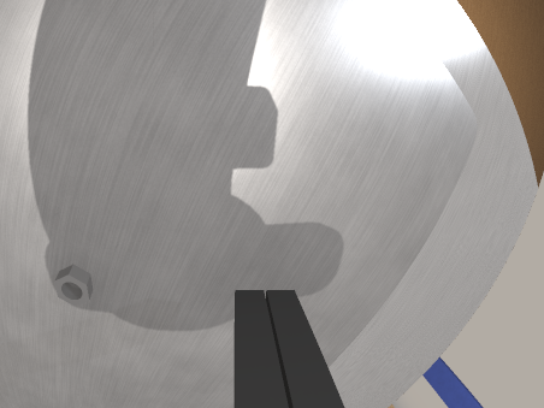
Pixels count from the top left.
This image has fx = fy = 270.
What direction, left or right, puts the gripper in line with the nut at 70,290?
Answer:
Left, no doubt.
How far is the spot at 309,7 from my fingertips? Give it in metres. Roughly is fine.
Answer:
0.13 metres, roughly.
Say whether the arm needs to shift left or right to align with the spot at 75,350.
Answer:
left
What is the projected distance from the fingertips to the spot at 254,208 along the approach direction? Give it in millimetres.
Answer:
Approx. 20 millimetres.
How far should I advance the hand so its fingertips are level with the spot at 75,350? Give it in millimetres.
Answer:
Looks like 15 millimetres.
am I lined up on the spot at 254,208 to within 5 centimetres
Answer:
Yes.
